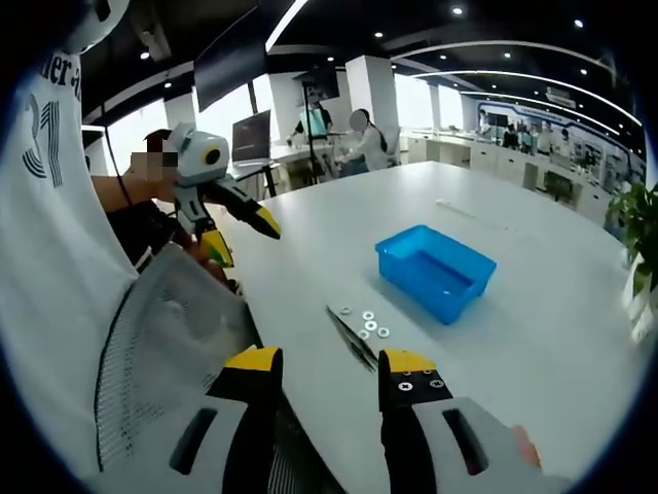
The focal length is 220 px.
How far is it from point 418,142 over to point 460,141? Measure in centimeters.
66.9
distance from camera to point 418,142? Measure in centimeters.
277.7
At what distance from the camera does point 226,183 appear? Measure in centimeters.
27.1
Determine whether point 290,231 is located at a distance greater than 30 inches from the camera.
Nope.
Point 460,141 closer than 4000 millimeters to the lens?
Yep.
